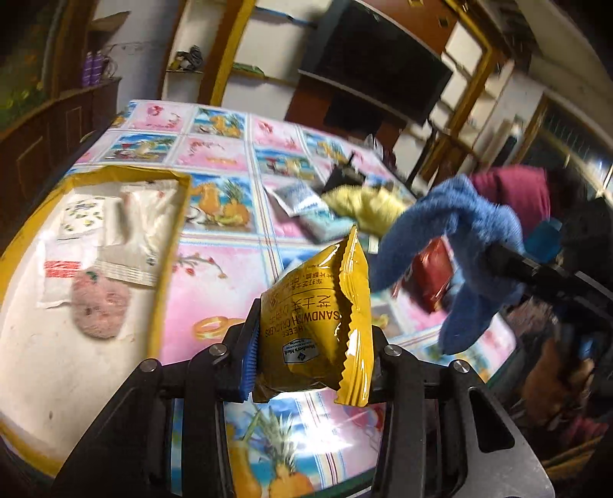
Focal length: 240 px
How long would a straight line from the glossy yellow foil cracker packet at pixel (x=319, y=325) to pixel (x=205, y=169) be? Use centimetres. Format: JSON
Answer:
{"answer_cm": 33.9}
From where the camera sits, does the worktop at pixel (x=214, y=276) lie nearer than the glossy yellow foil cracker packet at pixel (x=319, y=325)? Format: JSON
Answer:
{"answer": false}
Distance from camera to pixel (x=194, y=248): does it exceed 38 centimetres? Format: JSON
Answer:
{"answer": false}
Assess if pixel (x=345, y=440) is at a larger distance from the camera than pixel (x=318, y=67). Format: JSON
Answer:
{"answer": false}
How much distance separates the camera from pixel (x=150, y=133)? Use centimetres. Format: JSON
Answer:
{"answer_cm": 36.3}
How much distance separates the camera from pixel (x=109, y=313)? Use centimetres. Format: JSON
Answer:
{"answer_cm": 12.0}
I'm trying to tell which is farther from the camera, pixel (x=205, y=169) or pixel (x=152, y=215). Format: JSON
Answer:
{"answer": "pixel (x=205, y=169)"}
